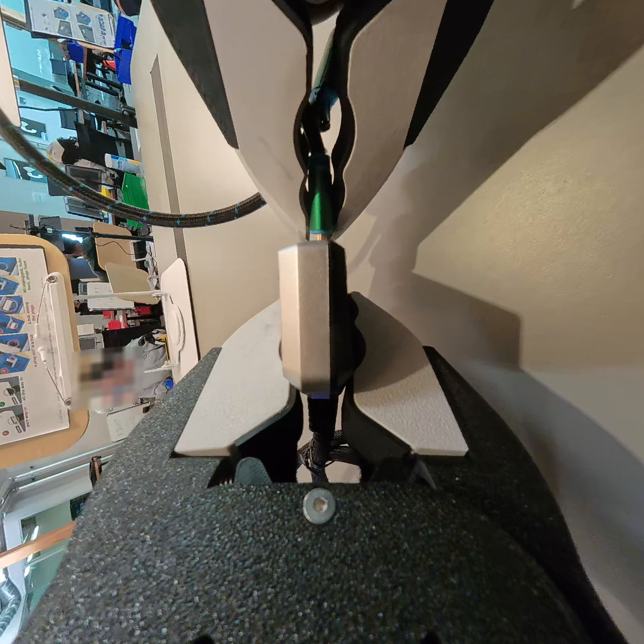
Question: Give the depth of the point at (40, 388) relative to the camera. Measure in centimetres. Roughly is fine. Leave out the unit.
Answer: 41

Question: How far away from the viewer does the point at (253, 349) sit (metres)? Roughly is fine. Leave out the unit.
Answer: 0.09

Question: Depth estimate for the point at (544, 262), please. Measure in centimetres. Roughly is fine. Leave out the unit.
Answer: 12

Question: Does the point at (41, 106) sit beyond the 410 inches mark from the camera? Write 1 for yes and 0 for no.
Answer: 0

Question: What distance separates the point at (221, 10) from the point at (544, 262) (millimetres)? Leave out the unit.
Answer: 142

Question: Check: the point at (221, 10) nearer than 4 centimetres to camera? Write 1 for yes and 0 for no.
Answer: 0

